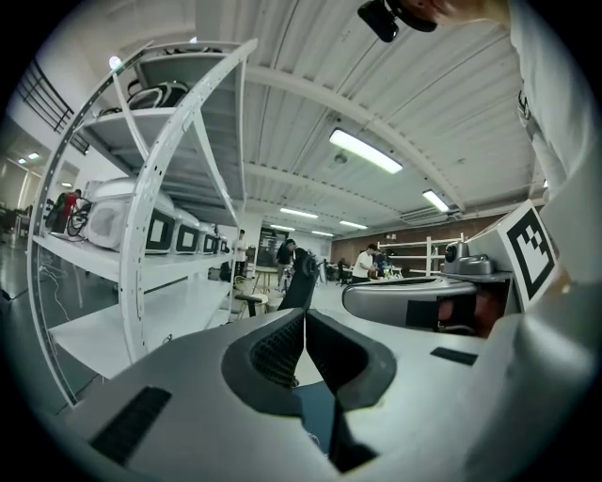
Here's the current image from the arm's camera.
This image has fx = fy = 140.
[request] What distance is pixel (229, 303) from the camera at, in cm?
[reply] 189 cm
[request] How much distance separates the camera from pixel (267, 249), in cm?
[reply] 533 cm
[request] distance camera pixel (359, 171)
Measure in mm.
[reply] 2559 mm
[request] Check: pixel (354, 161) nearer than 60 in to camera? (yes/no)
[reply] no
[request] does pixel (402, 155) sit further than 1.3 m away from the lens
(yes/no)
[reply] yes
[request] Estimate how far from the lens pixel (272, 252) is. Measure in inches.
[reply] 211 in
